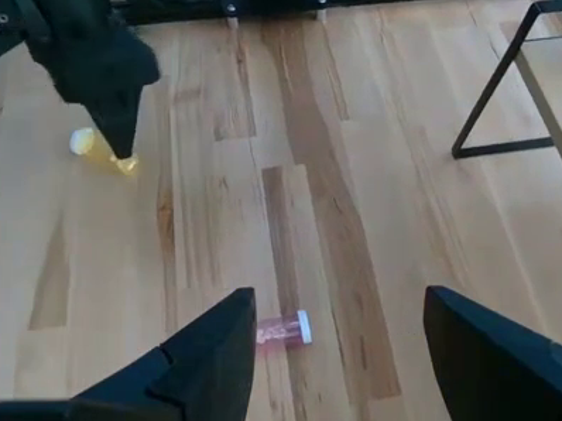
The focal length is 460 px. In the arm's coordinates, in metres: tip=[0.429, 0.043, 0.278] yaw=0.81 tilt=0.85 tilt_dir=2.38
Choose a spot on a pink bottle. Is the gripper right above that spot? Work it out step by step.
Pink bottle: pixel (283, 331)
Spot straight below the gripper: (315, 420)
Error right in the image ≈ -0.027 m
Error up in the image ≈ 0.068 m
Image right, in the arm's axes = (cos(yaw), sin(yaw)) = (cos(0.81), sin(0.81)) = (0.689, 0.724)
Image up, in the arm's axes = (-sin(yaw), cos(yaw)) = (-0.724, 0.689)
Move = error right × image right + error up × image up = -0.027 × (0.689, 0.724) + 0.068 × (-0.724, 0.689) = (-0.068, 0.027) m
Goal = tip + move = (0.429, 0.043) + (-0.068, 0.027) = (0.361, 0.070) m
Distance to move = √((-0.068)² + 0.027²) = 0.073 m
Lined up (within 0.02 m)? 0.073 ≥ 0.02, so no
